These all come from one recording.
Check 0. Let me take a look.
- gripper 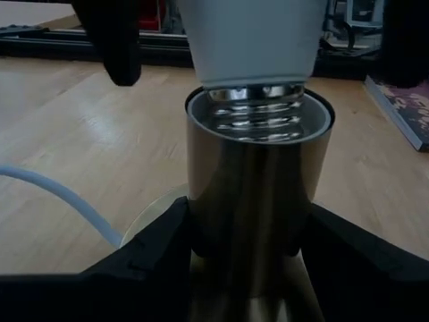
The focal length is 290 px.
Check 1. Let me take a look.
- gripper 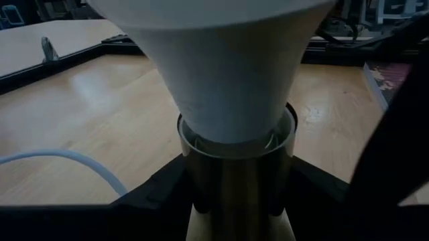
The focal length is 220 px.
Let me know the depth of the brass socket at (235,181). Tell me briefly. Depth: 2.8 inches.
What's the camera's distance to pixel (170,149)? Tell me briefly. Roughly 7.7 inches.
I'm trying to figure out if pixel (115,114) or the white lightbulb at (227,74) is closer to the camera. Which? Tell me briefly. The closer one is the white lightbulb at (227,74).
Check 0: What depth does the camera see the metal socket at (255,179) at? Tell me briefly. Roughly 2.7 inches.
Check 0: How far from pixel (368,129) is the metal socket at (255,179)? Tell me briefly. I get 7.9 inches.
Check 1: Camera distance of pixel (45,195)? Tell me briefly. It's about 6.3 inches away.
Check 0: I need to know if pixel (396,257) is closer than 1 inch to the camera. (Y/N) N
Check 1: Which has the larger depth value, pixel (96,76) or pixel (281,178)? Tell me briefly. I think pixel (96,76).
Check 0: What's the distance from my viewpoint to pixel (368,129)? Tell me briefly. It's roughly 9.1 inches from the lens.
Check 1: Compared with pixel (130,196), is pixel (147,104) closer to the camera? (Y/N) N
